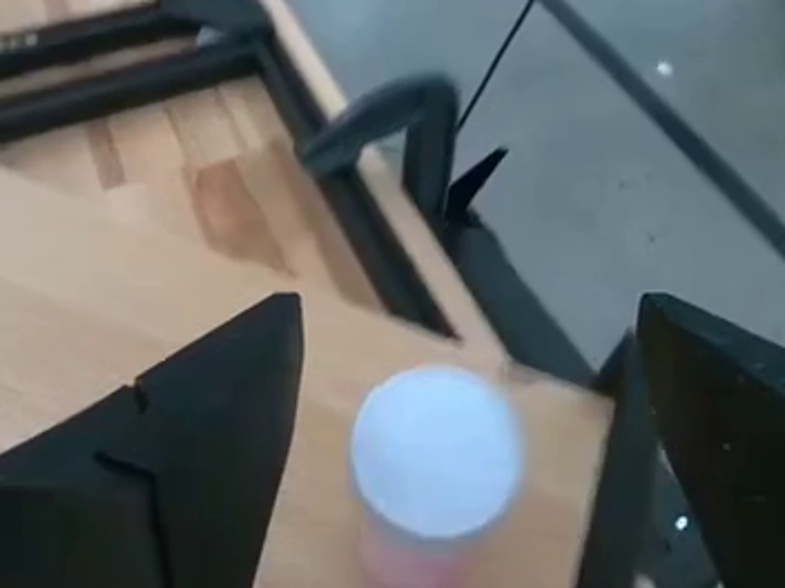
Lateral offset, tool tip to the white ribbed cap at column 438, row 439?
Left by 0.6 cm
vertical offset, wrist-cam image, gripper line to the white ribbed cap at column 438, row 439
Down by 1.8 cm
